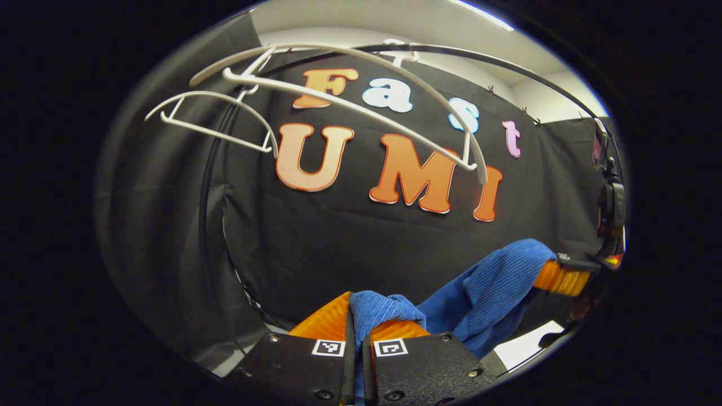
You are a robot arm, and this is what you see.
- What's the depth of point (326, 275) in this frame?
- 0.760 meters
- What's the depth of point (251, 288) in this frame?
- 0.781 meters
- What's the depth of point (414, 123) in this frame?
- 0.690 meters
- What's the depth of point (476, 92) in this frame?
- 0.711 meters
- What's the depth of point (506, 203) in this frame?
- 0.747 meters
